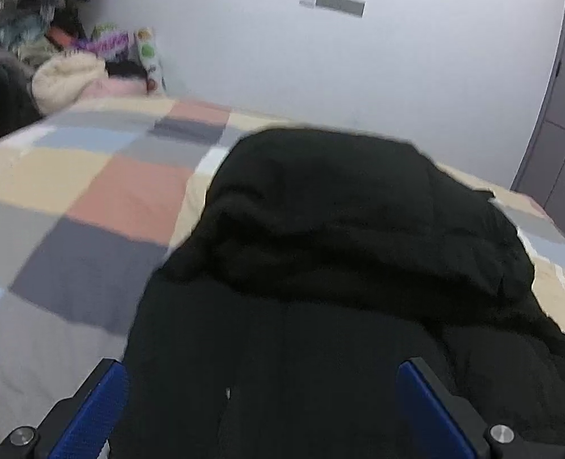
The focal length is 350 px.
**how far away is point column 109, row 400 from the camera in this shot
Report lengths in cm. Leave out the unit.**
8.7

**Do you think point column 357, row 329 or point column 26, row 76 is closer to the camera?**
point column 357, row 329

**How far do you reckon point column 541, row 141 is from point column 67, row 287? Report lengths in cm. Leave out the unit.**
223.6

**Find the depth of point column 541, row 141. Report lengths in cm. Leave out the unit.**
156.5

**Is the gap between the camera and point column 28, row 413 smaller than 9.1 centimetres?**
nope

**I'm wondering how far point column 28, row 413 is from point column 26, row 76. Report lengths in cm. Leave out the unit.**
190.1

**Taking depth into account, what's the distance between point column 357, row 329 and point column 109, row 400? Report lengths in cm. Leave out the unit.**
24.8

